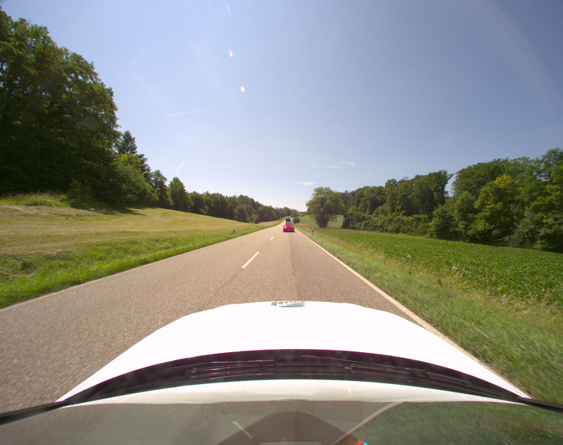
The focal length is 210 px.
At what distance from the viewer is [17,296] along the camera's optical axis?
4211mm

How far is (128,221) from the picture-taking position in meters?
23.4

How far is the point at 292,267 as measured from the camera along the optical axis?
23.7ft

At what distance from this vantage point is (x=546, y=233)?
3670 centimetres

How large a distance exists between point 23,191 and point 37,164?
389 centimetres

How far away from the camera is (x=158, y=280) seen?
18.4 ft

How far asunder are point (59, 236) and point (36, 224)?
522 centimetres

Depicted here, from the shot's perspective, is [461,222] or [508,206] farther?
[461,222]

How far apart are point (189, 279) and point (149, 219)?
30.1 metres

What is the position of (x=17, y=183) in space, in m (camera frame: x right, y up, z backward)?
(-32.85, 4.61, -25.78)

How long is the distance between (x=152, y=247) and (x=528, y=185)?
206 feet

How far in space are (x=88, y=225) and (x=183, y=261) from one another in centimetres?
1152

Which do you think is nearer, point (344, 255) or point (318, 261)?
point (318, 261)

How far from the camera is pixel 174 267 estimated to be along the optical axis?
7.26m

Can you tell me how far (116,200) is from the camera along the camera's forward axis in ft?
116

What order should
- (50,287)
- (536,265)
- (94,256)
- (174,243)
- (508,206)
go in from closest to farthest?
(50,287) → (94,256) → (174,243) → (536,265) → (508,206)

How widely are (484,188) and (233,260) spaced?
204 ft

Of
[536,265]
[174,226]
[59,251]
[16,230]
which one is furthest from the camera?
[174,226]

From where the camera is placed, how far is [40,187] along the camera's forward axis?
91.2 feet

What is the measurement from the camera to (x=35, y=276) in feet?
18.5

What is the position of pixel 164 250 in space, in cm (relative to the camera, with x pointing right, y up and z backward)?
(-680, -160, -1183)

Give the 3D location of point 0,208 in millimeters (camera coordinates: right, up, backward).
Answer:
(-18024, 770, -13346)

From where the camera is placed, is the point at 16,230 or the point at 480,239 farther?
the point at 480,239
